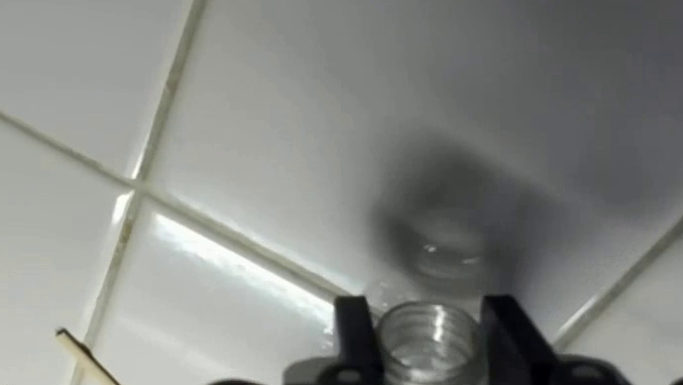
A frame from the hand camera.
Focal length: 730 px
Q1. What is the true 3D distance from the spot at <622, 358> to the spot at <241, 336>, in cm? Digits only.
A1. 9.8

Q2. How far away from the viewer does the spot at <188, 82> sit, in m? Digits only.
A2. 0.162

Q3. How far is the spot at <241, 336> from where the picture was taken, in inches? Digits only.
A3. 7.8

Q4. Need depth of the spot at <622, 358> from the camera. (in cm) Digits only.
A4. 17.5

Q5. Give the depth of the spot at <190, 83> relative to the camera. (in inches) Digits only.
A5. 6.4

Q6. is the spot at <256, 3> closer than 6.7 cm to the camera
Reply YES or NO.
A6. NO

